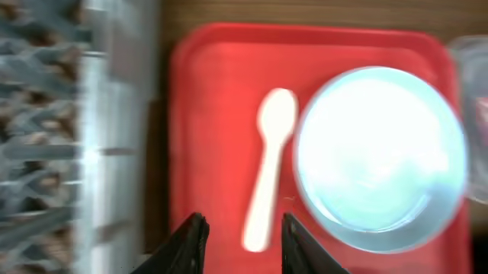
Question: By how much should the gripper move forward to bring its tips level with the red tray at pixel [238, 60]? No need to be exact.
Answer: 0.19 m.

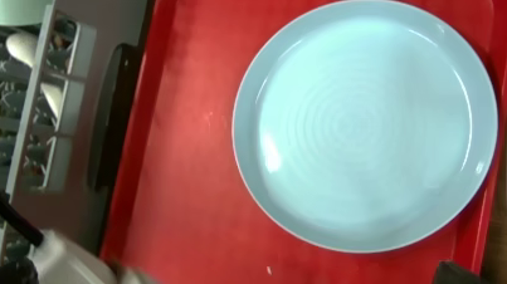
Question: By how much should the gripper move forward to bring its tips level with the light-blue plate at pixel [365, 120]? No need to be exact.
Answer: 0.21 m.

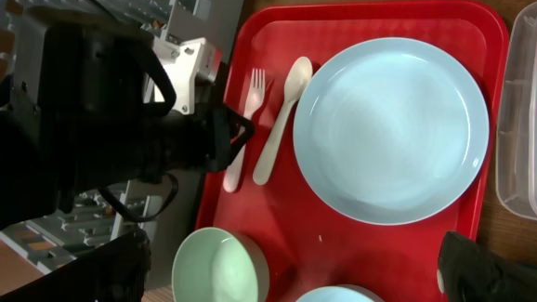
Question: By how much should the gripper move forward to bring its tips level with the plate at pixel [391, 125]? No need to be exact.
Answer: 0.21 m.

